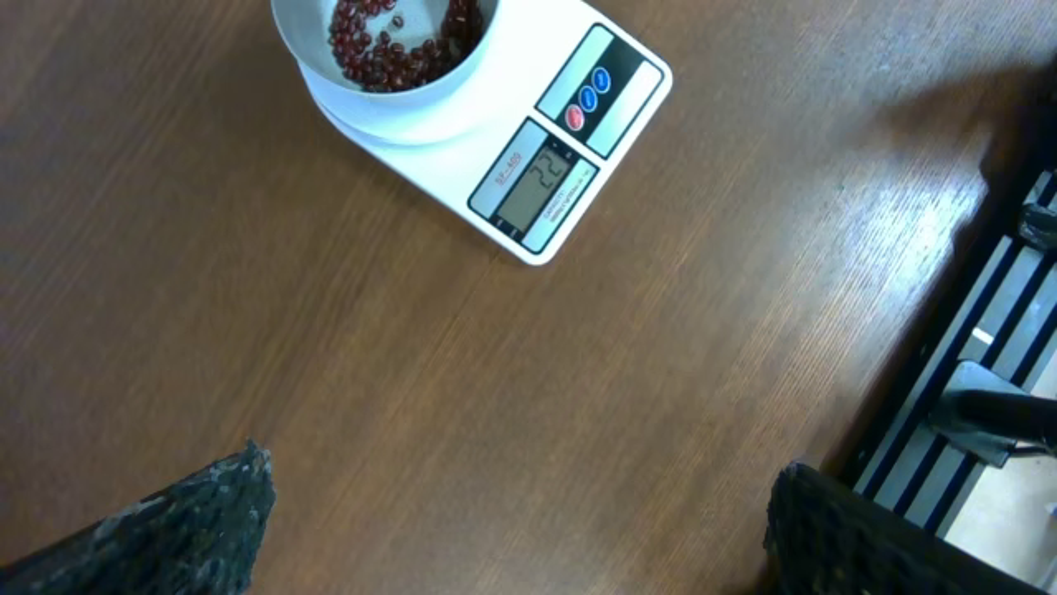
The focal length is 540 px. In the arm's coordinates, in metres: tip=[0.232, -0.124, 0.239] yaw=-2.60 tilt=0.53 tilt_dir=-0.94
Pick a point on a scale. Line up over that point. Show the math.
Scale: at (512, 134)
Where the gripper would land: (549, 377)
Offset right in the picture ≈ -0.023 m
Offset up in the picture ≈ 0.150 m
Picture right, in the arm's axes = (cos(yaw), sin(yaw)) = (cos(-2.60), sin(-2.60)) = (-0.857, -0.516)
Picture up, in the arm's axes = (-sin(yaw), cos(yaw)) = (0.516, -0.857)
Move = offset right × picture right + offset up × picture up = -0.023 × (-0.857, -0.516) + 0.150 × (0.516, -0.857) = (0.097, -0.117) m
Target = tip + move = (0.232, -0.124) + (0.097, -0.117) = (0.329, -0.241) m
Distance to move = √(0.097² + (-0.117)²) = 0.152 m
Lined up already (within 0.02 m)? 0.152 ≥ 0.02, so no
